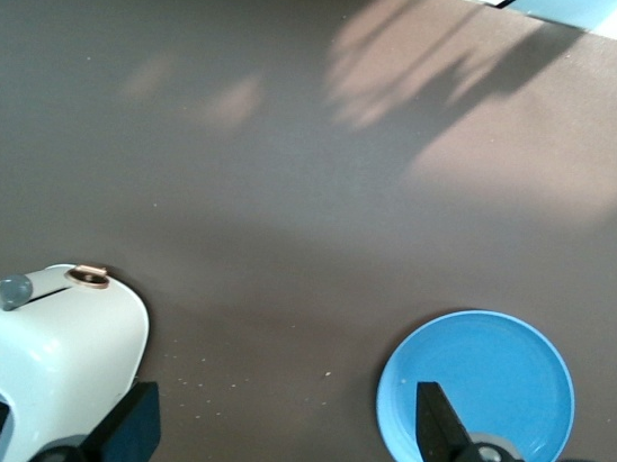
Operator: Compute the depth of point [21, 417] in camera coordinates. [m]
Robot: about 0.315 metres
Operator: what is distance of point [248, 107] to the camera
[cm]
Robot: about 45.6 centimetres
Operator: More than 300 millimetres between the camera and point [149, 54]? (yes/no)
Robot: yes
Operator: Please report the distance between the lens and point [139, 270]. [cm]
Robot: about 47.2 centimetres
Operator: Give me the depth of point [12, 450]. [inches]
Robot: about 12.5 inches
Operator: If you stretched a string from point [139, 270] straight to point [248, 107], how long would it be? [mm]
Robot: about 210 millimetres
